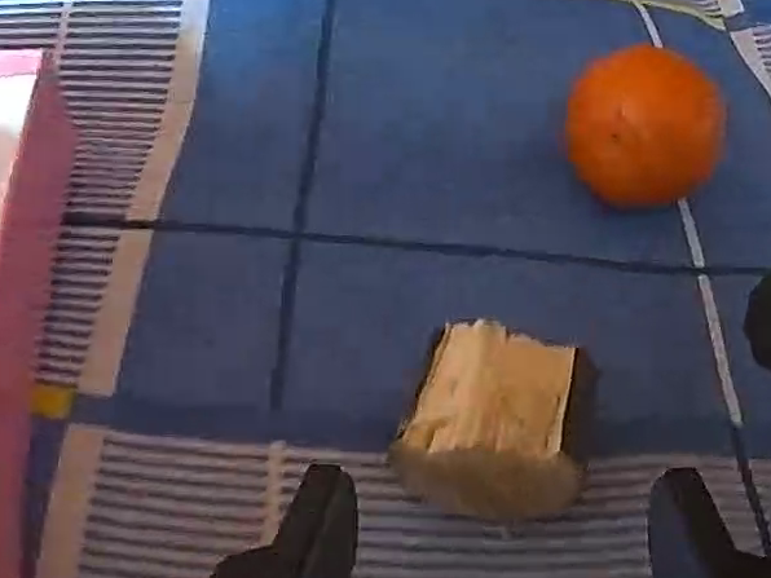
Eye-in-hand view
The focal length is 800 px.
Input: Which side, right or left, should the arm veer to deliberately nudge the loose orange at column 646, row 123?
a) left
b) right
Output: b)
Input: If some code reports x(the tan cut chunk at column 494, row 424) > x(the loose orange at column 646, row 123) for this photo, which way across the image, left or right, does its x-axis run?
a) right
b) left
Output: b)
